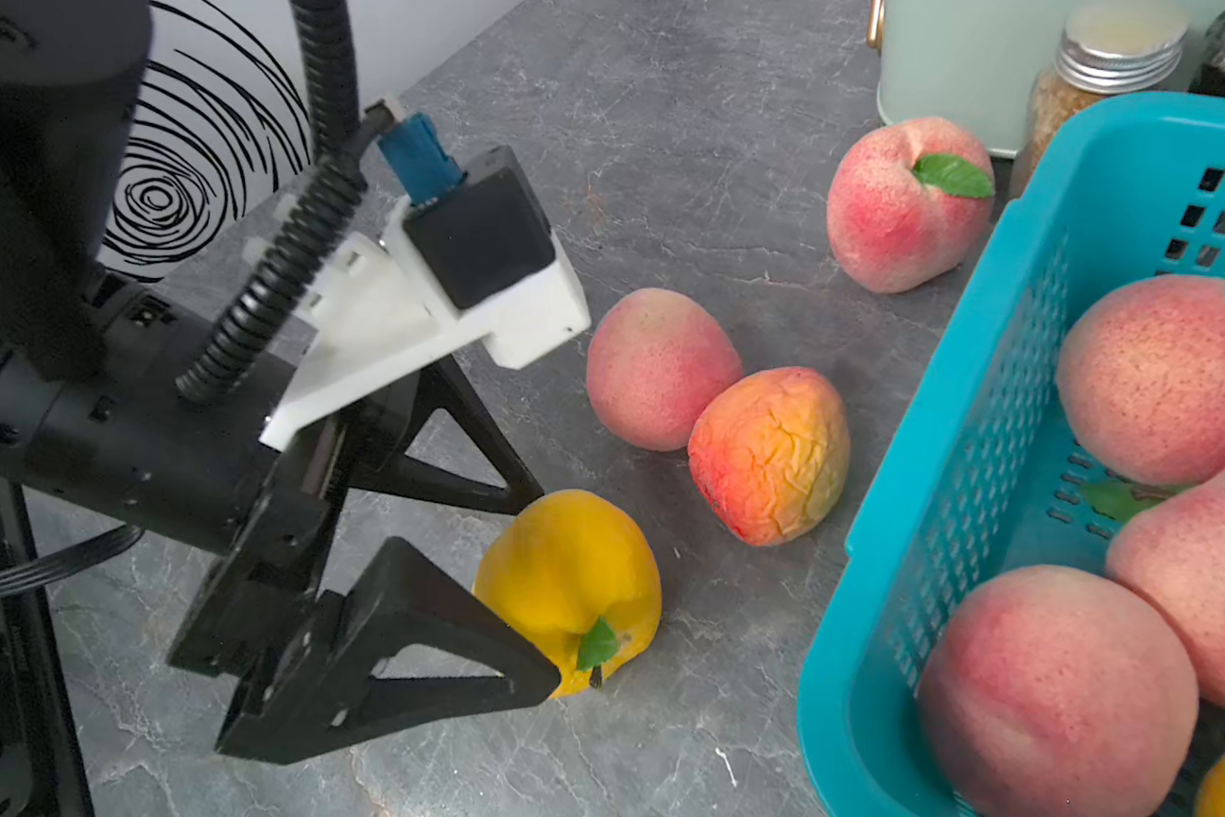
- What would you say the width of the orange peach @ (770, 438) is? (Unit: cm) Roughly is fine.
- Probably around 7 centimeters.
